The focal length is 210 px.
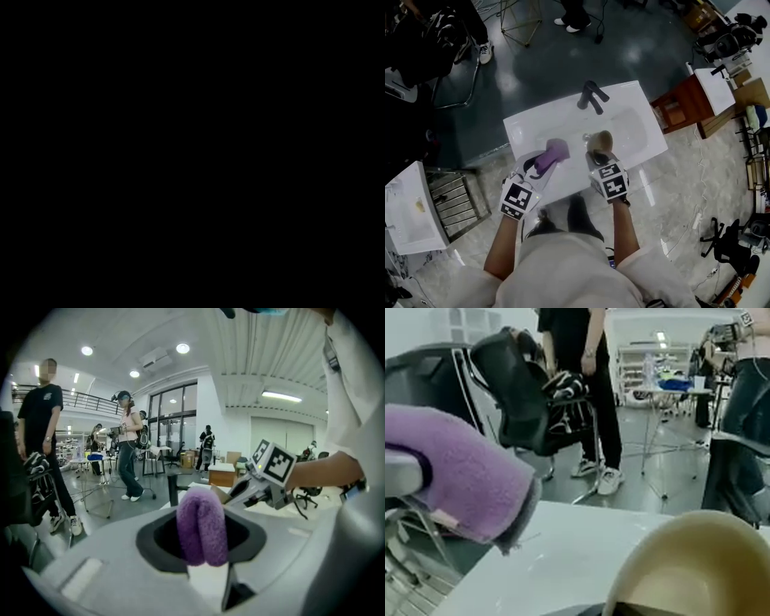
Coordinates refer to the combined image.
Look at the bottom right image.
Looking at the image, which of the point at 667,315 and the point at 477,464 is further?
the point at 667,315

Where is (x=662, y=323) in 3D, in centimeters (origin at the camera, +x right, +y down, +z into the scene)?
(210.1, -380.6, 492.3)

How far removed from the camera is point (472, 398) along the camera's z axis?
4.091 ft

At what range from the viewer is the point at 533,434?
1.145m

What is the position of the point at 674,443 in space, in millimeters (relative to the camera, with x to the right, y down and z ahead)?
(1123, -238, 2276)

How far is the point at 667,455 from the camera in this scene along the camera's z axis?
1994 mm

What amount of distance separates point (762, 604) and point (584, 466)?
1662 mm

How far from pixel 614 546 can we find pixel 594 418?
1.059 metres

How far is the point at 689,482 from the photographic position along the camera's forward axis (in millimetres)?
1441

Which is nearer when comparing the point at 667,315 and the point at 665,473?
the point at 665,473

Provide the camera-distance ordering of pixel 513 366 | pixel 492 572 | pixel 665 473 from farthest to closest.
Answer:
pixel 665 473
pixel 513 366
pixel 492 572

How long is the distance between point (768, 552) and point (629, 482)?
149.1 centimetres

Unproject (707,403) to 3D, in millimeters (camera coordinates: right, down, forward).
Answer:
(1970, -994, 2851)

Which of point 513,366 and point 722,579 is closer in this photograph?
point 722,579

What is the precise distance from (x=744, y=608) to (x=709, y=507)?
0.181 m

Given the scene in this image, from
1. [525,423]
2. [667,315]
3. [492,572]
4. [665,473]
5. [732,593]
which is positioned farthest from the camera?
[667,315]

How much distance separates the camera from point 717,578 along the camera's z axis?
106mm

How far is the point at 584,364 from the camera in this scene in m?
1.233

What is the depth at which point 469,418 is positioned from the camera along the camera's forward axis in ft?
4.079

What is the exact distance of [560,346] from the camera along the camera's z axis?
50.14 inches

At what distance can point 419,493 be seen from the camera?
0.120 metres

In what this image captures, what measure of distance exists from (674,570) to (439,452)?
166 millimetres

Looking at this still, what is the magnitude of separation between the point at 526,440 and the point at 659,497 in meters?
0.918
